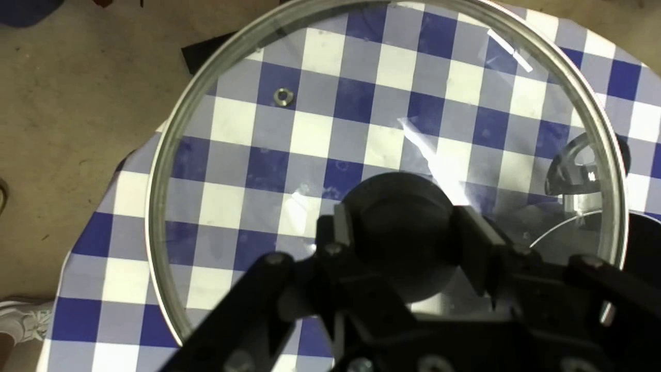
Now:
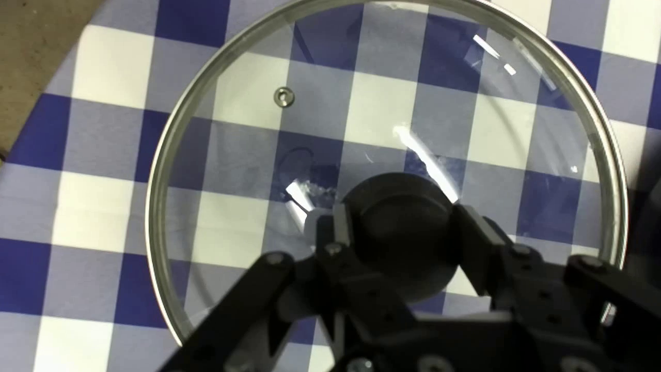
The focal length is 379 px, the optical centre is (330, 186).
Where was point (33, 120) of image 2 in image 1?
[89, 228]
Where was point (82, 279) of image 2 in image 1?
[120, 320]
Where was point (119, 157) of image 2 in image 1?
[142, 248]
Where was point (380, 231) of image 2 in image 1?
moved
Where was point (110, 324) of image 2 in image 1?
[137, 346]
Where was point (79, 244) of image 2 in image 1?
[118, 300]
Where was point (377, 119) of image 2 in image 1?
[298, 220]
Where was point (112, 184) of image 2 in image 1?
[138, 264]
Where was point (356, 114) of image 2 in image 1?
[286, 218]
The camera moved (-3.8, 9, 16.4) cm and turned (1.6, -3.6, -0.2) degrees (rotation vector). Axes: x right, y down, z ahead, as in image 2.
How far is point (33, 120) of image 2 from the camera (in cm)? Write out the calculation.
Same point in image 1: (89, 228)
Lens distortion: small
Without the rotation = (89, 228) rotated by (-1.6, 3.6, 0.2) degrees = (120, 236)
Shift in y = 236 - 120 = 116 px
Pixels from centre = 236 - 186 = 50 px
Depth = (focal length * move down - pixels from centre * move ahead) / shift = (379 * 9 - 50 * 16.4) / 116 = (3411 - 820) / 116 = 2591 / 116 = 22.3 cm
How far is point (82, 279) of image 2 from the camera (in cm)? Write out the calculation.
Same point in image 1: (120, 320)
Lens distortion: small
Without the rotation = (120, 320) rotated by (-1.6, 3.6, 0.2) degrees = (148, 327)
Shift in x = 148 - 82 = 66 px
Pixels from centre = 148 - 330 = -182 px
Depth = (focal length * move right - pixels from centre * move ahead) / shift = (379 * (-3.8) - (-182) * 16.4) / 66 = (-1440.2 - (-2984.8)) / 66 = 1544.6 / 66 = 23.4 cm
